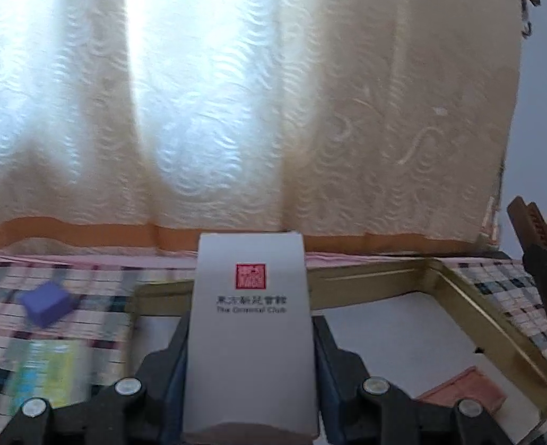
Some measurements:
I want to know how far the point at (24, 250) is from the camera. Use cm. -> I'd estimate 32.1 cm.
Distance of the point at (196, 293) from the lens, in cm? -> Roughly 10.7 cm from the viewpoint.
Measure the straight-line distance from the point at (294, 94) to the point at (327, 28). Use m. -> I get 0.078 m.
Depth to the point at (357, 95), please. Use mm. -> Around 306 mm.
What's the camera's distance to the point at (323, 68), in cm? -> About 29.7 cm from the camera.
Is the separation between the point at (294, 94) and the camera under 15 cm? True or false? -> false
